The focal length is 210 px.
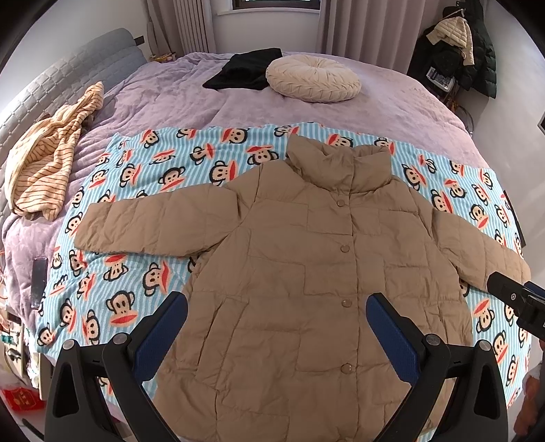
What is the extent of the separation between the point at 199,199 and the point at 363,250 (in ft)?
1.112

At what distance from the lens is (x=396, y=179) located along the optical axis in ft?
1.405

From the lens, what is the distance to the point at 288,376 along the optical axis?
240 mm

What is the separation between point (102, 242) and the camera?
0.387 metres

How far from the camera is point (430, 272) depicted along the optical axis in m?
0.318

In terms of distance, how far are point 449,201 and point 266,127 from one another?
0.558 metres

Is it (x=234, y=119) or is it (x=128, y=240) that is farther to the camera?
(x=234, y=119)

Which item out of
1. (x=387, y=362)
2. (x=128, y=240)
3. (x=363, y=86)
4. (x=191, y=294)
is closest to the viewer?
(x=387, y=362)

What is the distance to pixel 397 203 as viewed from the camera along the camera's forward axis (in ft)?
1.319

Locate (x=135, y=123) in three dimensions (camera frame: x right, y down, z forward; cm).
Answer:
(-58.3, -42.7, 70.8)

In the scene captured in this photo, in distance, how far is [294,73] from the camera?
61.2 cm

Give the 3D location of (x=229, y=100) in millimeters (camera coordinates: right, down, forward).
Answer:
(-160, -455, 699)

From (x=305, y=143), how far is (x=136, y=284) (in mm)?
464

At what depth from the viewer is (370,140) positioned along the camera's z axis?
55.1cm

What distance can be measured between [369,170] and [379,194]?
0.186 ft

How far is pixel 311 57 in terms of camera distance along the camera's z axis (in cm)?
71.7

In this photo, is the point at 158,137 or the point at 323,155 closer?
the point at 323,155
